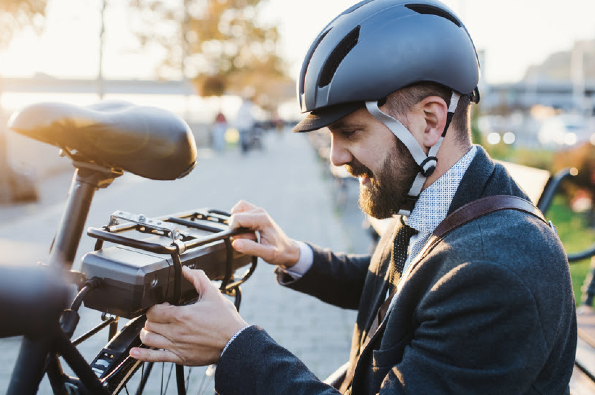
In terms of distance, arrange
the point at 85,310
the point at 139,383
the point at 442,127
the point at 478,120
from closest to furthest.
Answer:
the point at 442,127 < the point at 139,383 < the point at 85,310 < the point at 478,120

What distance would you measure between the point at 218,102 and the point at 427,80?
2944cm

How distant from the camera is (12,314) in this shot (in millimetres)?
741

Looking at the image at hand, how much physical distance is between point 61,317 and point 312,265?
1198 millimetres

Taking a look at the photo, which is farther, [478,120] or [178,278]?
[478,120]

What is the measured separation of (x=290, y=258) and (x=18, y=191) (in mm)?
9201

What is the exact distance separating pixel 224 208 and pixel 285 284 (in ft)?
24.7

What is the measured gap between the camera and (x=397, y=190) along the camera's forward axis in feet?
5.41

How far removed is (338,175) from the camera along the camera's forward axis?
9930 mm

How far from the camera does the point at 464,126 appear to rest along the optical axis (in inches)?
68.2

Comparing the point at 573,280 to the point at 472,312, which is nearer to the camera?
the point at 472,312

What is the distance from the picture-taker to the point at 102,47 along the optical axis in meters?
12.3

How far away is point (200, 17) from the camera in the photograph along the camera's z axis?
28.3 metres

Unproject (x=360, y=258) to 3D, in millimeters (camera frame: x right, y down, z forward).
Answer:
(296, 283, 2407)

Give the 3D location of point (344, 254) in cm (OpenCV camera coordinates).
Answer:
(22, 27, 244)

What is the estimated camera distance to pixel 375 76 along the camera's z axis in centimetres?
161

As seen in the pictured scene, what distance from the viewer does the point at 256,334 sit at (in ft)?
4.68

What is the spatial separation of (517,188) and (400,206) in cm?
36

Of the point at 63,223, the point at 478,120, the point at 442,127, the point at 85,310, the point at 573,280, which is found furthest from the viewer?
the point at 478,120

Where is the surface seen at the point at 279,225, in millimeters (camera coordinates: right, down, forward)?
(-302, 475, 8895)

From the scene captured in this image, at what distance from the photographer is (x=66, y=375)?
138 centimetres

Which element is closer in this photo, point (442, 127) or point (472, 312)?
point (472, 312)

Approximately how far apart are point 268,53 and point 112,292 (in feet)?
141
